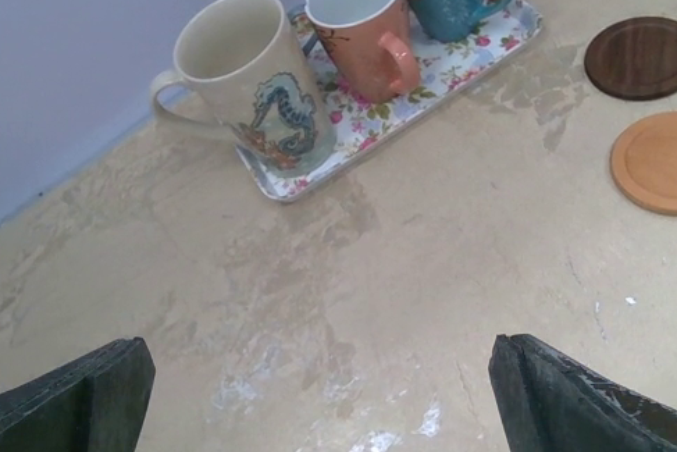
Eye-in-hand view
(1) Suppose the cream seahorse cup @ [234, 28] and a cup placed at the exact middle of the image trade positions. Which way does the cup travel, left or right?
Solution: left
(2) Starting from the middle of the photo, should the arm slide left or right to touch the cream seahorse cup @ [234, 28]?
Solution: left
